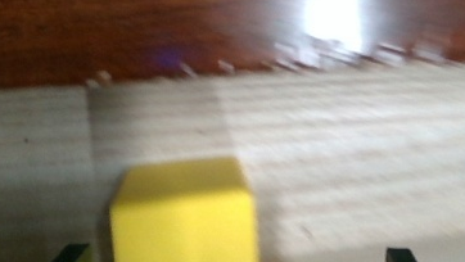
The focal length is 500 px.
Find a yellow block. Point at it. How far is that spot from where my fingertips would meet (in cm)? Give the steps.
Where the fingertips would meet: at (244, 260), depth ≈ 16.4 cm
Yellow block: at (184, 221), depth ≈ 17.5 cm
Forward = object depth - fingertip depth = 17.5 - 16.4 = 1.1 cm
Right of the fingertips ≈ -2.2 cm
Down from the fingertips ≈ -0.9 cm
Total distance = √(forward² + right² + down²) = √(1.1² + (-2.2)² + (-0.9)²) = 2.6 cm
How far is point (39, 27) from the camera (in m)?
0.123
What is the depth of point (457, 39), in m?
0.142
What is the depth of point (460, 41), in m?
0.142
